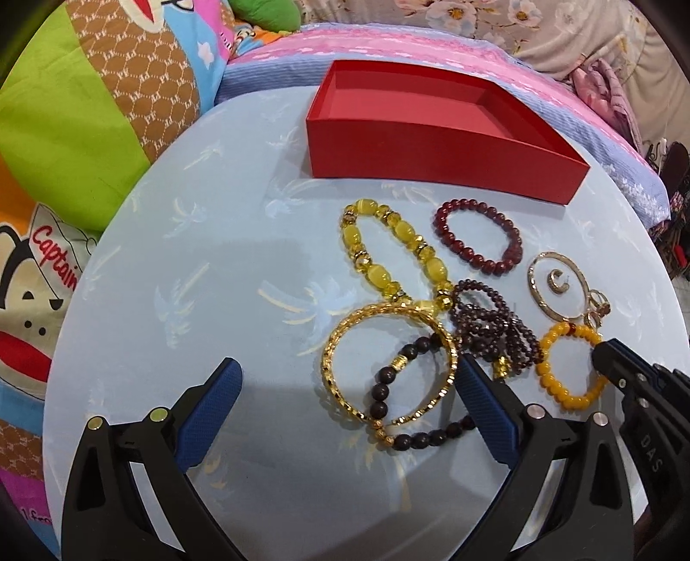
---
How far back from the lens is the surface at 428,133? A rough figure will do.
approximately 6in

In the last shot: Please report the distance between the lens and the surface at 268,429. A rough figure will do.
approximately 4in

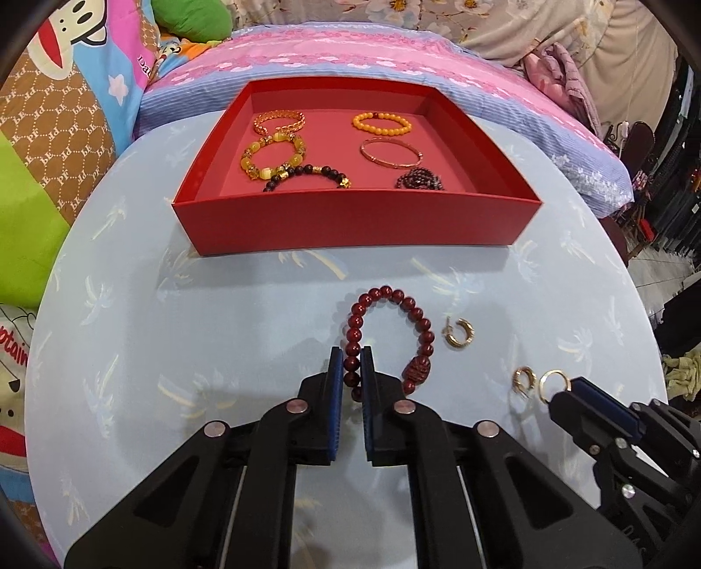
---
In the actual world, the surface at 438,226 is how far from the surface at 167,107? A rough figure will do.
approximately 18in

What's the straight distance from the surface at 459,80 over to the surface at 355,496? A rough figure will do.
approximately 24in

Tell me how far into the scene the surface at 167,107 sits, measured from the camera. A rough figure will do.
approximately 12in

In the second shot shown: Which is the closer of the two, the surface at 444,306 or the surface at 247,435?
the surface at 247,435

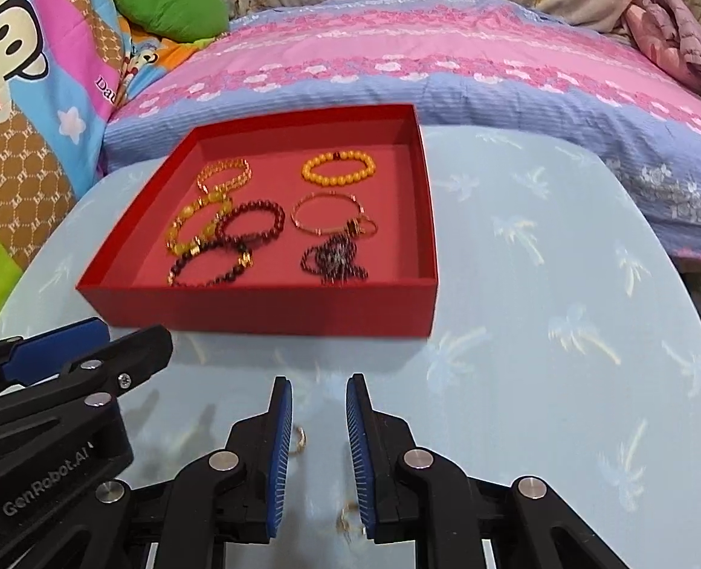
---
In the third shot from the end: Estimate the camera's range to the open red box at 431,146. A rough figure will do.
approximately 6in

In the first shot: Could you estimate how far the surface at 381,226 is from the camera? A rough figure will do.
approximately 6in

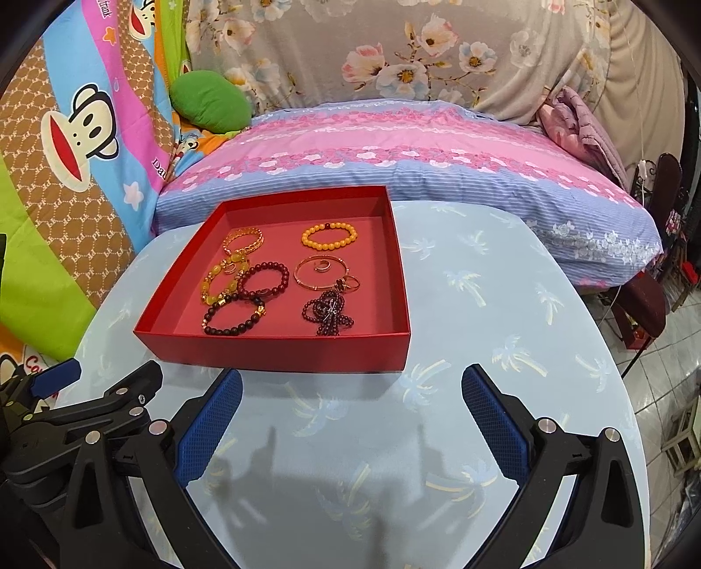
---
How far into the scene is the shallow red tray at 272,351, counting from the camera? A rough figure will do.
approximately 7in

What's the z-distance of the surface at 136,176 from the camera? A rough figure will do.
approximately 15in

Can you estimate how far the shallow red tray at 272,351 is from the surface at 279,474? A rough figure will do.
approximately 4in

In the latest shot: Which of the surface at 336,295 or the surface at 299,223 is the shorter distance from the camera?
the surface at 336,295

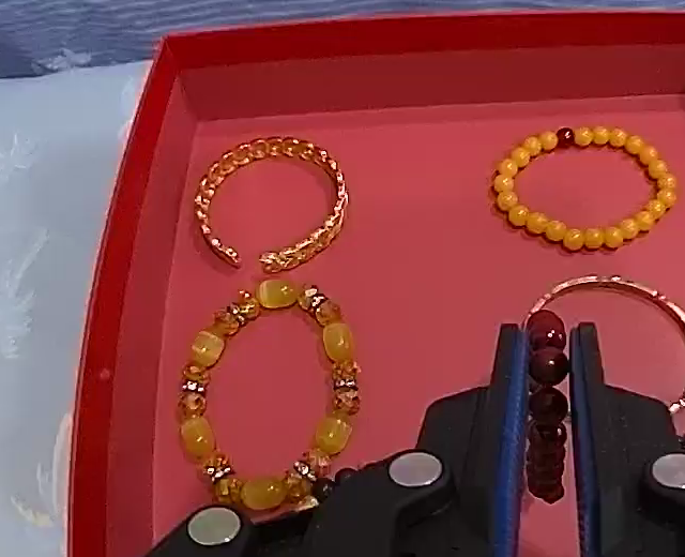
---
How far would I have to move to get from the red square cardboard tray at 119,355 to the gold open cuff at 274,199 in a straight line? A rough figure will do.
approximately 4in

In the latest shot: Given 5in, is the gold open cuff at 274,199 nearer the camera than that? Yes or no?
no

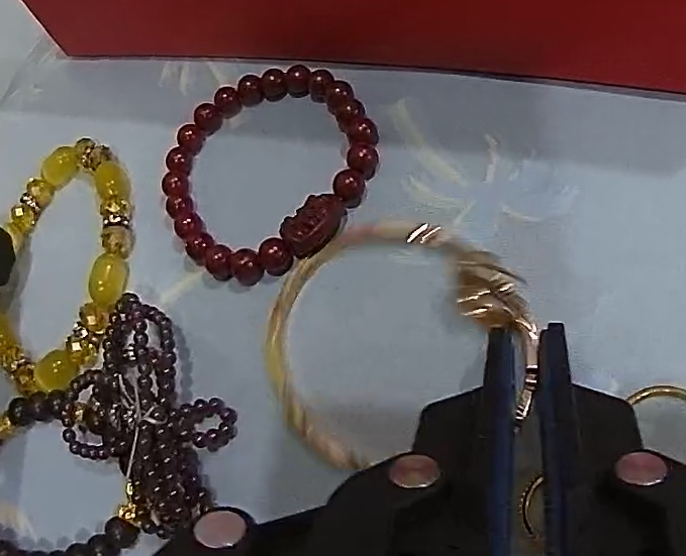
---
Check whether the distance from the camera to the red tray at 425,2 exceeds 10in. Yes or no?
no

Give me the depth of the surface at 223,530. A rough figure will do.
approximately 3in

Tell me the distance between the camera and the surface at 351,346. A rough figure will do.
approximately 6in

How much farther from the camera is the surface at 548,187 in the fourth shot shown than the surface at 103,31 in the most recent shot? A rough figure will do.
8in

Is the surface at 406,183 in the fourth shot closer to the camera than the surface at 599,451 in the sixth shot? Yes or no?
no

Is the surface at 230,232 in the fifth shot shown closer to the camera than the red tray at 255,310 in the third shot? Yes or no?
no

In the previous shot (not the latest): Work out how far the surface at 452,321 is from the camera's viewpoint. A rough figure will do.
approximately 9in

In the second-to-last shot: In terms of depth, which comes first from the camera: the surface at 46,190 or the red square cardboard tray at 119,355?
the red square cardboard tray at 119,355

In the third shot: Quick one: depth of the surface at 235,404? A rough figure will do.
approximately 8in

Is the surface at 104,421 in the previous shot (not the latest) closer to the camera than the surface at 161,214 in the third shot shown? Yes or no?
yes

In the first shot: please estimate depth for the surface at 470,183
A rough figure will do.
approximately 7in

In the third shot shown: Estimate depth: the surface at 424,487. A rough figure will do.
approximately 3in

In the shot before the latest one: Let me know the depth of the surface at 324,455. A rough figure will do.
approximately 8in

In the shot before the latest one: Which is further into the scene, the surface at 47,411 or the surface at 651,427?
the surface at 47,411

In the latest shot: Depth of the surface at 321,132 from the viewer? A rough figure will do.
approximately 7in

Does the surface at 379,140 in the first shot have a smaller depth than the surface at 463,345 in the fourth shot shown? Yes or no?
yes

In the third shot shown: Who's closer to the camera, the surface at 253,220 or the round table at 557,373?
the round table at 557,373

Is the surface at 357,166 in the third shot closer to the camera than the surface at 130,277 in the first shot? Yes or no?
no

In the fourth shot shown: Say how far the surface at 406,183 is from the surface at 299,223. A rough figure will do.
approximately 8in

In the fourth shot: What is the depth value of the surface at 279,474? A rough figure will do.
approximately 6in

